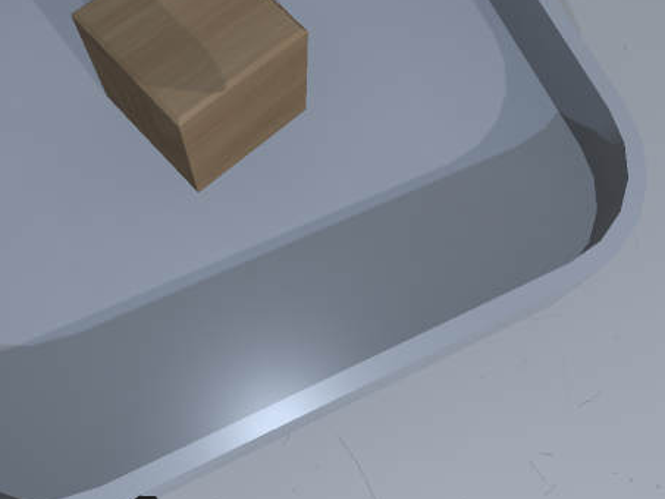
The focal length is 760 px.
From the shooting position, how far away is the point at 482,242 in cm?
22.1

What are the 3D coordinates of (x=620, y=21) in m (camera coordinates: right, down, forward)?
(0.098, -0.078, 0.254)

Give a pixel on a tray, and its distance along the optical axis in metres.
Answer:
(254, 272), 0.215 metres

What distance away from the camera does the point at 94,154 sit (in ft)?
0.737

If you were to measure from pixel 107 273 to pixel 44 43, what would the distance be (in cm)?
7.7

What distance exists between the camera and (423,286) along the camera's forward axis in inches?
8.50

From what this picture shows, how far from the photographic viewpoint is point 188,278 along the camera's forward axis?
0.701 ft

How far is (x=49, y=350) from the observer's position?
205mm

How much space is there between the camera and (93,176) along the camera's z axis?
222 millimetres

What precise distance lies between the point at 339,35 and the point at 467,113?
4.8 cm

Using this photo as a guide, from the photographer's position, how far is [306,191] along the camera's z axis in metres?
0.224

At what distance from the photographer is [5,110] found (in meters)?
0.228

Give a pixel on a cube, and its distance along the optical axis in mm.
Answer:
(197,57), 189 mm

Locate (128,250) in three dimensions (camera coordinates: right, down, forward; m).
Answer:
(-0.057, 0.000, 0.215)

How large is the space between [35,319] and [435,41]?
0.146 m
